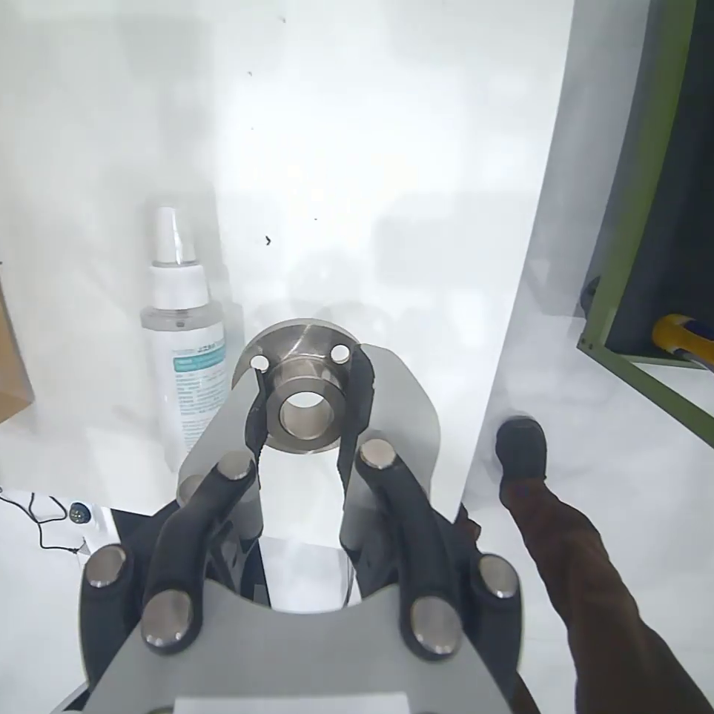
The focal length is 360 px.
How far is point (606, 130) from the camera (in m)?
0.586
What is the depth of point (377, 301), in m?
0.175
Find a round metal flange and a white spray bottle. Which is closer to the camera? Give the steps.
Round metal flange: at (301, 344), depth ≈ 12.0 cm
White spray bottle: at (187, 347), depth ≈ 16.9 cm
Compare the depths: 12.0 < 16.9
Closer: round metal flange
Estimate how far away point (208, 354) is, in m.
0.175
